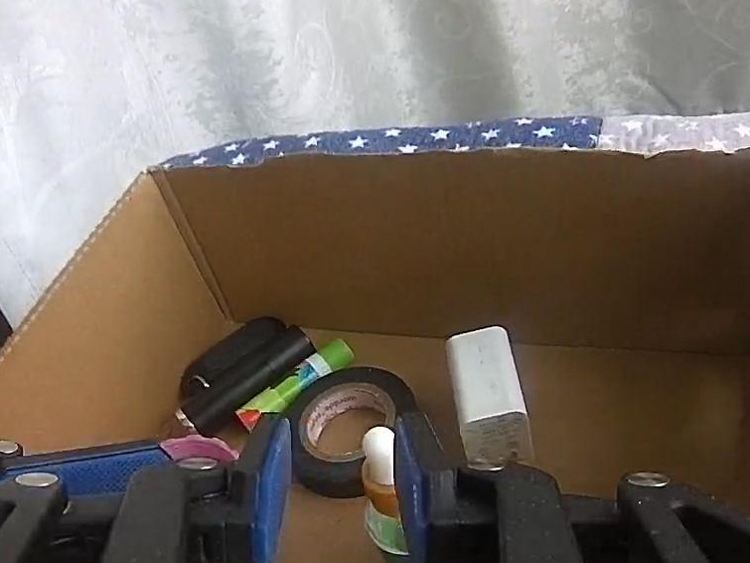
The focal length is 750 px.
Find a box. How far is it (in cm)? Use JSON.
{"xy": [660, 299], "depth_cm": 31.0}
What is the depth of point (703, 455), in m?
0.282
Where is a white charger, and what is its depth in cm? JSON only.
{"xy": [489, 399], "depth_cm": 29.0}
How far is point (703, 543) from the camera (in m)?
0.073
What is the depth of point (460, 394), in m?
0.298
